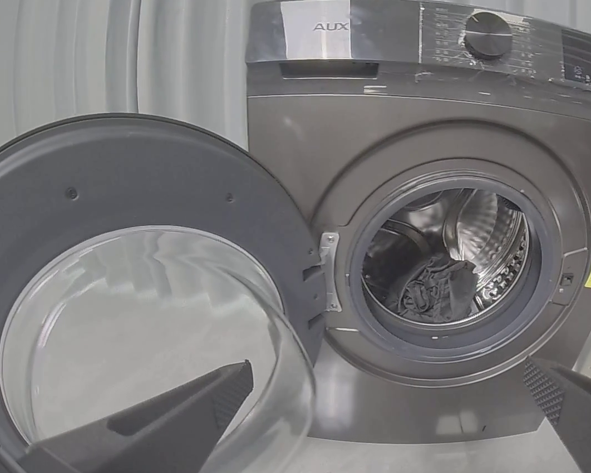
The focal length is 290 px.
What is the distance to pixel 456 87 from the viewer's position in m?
0.28

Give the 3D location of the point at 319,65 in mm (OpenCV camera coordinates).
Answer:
(20, -205, 318)

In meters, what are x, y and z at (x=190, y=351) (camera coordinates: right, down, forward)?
(-0.110, 0.114, 0.289)

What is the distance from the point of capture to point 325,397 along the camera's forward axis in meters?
0.54

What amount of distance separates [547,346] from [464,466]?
0.35 metres

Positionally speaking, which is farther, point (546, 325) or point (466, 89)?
point (546, 325)

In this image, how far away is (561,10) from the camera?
18.74 inches

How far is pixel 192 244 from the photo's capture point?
264mm

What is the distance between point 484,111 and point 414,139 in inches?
3.77

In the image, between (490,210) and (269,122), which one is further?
(490,210)

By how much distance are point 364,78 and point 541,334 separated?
0.51m

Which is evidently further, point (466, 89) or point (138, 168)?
point (466, 89)

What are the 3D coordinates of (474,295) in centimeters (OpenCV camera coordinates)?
(35.6, 12.7, 50.7)

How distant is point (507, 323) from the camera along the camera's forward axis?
1.281ft

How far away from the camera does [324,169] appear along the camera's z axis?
14.54 inches

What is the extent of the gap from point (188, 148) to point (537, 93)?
389mm

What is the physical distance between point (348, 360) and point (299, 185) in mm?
313

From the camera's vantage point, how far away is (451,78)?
27.4 cm

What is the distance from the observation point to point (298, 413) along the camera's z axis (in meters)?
0.29

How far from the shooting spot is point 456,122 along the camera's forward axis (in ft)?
0.98

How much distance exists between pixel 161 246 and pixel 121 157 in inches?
3.08

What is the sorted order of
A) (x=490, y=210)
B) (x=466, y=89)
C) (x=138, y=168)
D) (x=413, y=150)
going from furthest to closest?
(x=490, y=210) → (x=413, y=150) → (x=466, y=89) → (x=138, y=168)

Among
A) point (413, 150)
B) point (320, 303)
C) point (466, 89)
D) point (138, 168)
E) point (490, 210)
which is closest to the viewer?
point (138, 168)
